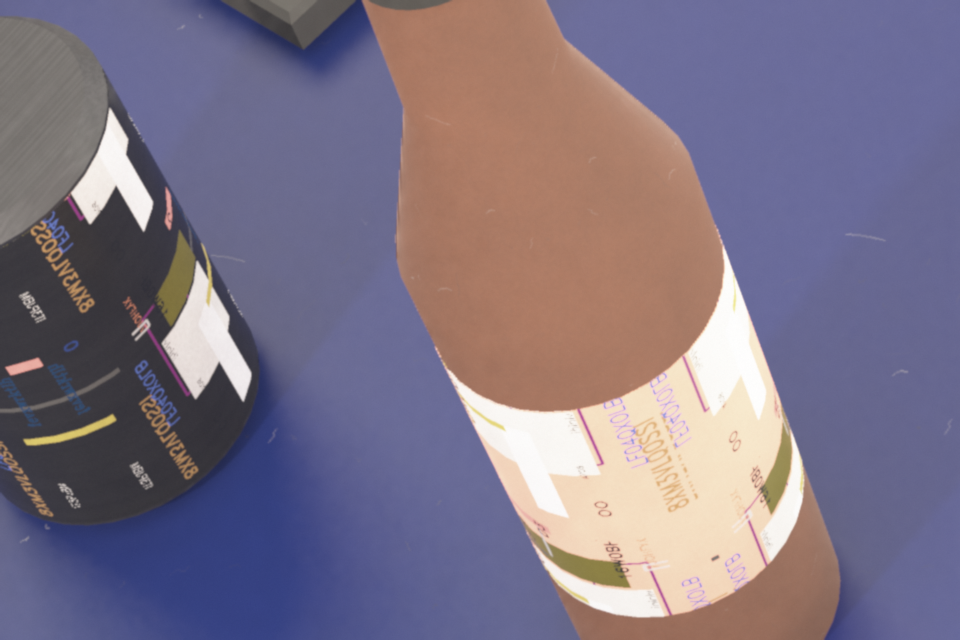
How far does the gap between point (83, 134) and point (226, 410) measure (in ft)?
0.311

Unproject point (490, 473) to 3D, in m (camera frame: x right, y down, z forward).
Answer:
(0.002, 0.036, 0.762)

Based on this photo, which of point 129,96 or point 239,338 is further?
point 129,96

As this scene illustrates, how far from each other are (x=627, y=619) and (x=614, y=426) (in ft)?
0.232

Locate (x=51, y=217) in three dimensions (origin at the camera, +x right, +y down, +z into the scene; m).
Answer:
(-0.093, -0.022, 0.706)

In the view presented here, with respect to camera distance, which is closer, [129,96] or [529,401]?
[529,401]

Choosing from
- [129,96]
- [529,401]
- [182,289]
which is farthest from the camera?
[129,96]

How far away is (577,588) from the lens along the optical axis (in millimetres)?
679

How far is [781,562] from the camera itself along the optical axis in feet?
2.231

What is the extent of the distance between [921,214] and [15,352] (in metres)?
0.217

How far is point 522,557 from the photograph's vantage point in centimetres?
74.5

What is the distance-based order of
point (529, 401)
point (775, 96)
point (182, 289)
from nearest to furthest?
point (529, 401)
point (182, 289)
point (775, 96)

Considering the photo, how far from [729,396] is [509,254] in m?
0.069

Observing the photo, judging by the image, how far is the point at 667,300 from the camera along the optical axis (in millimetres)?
607

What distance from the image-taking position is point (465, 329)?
607 millimetres

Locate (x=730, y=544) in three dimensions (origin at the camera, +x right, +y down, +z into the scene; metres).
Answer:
(0.051, 0.046, 0.663)

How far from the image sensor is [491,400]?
625 mm

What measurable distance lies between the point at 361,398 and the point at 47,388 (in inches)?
3.34

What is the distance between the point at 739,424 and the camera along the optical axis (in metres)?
0.645

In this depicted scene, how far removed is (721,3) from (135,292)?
18.6 cm

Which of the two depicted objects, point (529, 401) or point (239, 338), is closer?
point (529, 401)

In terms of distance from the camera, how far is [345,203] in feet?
2.714

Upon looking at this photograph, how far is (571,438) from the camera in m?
0.626
